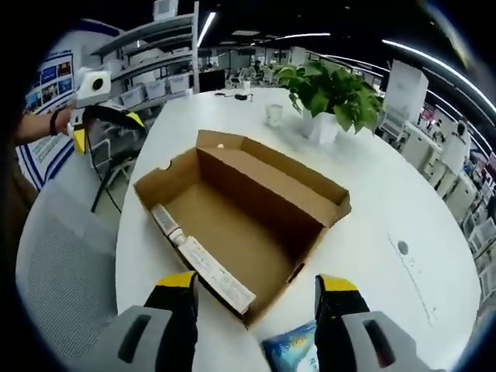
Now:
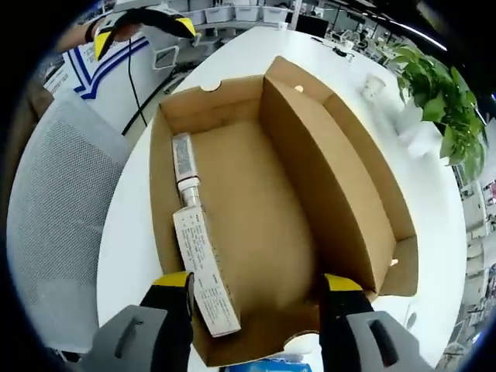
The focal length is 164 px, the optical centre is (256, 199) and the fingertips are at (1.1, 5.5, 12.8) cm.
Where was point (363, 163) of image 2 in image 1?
[290, 175]
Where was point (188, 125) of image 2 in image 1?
[158, 197]
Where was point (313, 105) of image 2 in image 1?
[234, 152]
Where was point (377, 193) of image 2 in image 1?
[308, 188]
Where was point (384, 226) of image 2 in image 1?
[323, 202]
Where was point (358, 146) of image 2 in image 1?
[280, 165]
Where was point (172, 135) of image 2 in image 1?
[148, 208]
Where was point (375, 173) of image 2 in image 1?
[301, 177]
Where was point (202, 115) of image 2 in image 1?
[166, 187]
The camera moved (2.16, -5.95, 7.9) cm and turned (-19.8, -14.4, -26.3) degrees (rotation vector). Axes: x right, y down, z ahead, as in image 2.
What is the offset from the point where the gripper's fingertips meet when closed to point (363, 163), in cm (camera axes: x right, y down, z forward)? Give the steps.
In image 1: (290, 175)
Lens distortion: too large to triangulate
Depth: about 22.6 cm
Right of the camera: about 17.9 cm
Down from the camera: about -6.1 cm
From the fingertips = (right, down, depth) - fingertips = (17.9, -6.1, 22.6) - (1.1, 5.5, 12.8) = (16.8, -11.6, 9.8) cm
Between the fingers? no
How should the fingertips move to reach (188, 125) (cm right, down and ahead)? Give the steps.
In image 1: (158, 197)
Lens distortion: too large to triangulate
Depth: about 21.6 cm
Right of the camera: about -10.3 cm
Down from the camera: about -11.4 cm
From the fingertips = (right, down, depth) - fingertips = (-10.3, -11.4, 21.6) - (1.1, 5.5, 12.8) = (-11.4, -16.9, 8.8) cm
Between the fingers? no
